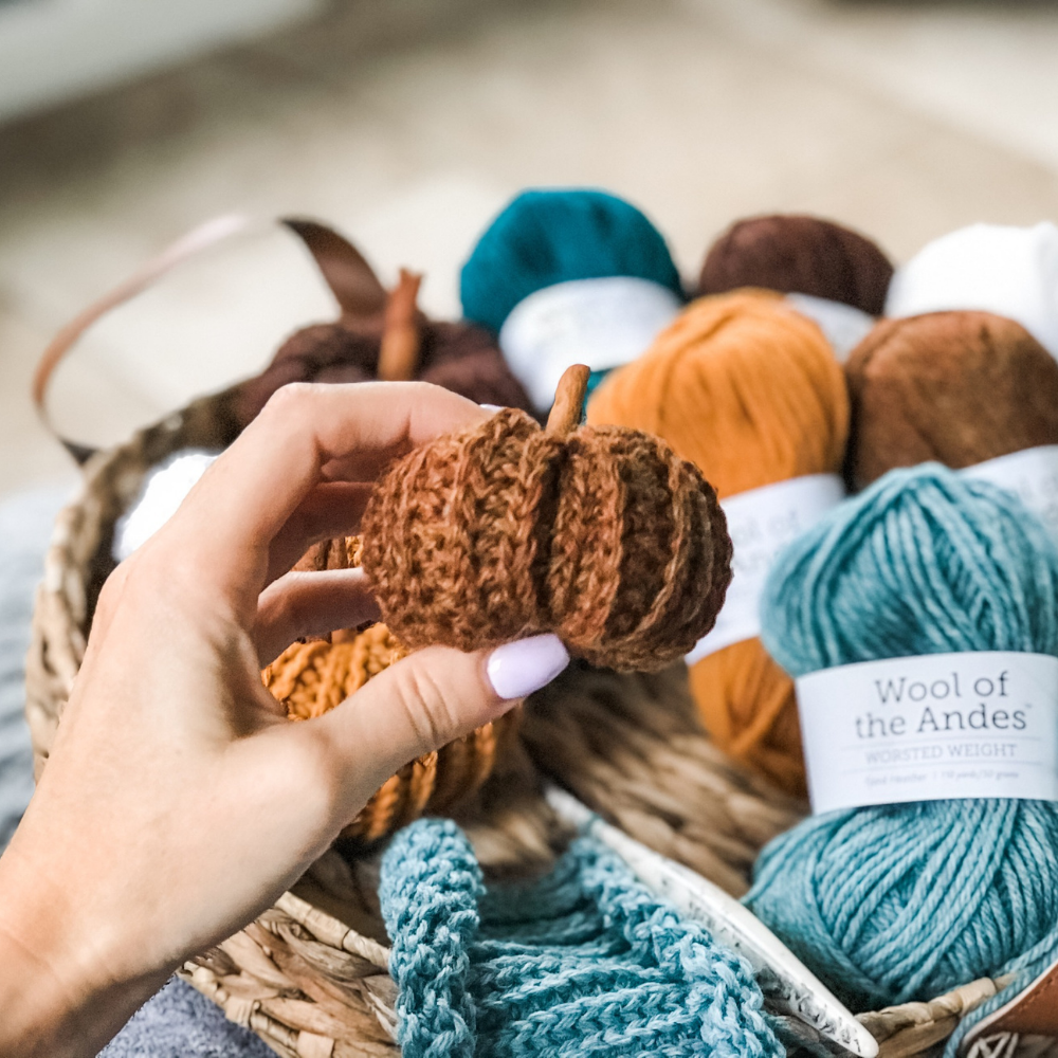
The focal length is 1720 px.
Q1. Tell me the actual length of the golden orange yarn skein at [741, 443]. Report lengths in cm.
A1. 12.6

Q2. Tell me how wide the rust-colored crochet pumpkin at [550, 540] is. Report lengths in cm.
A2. 6.6

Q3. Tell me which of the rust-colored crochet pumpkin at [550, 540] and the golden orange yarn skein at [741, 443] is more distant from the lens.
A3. golden orange yarn skein

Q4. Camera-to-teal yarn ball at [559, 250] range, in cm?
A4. 51.6

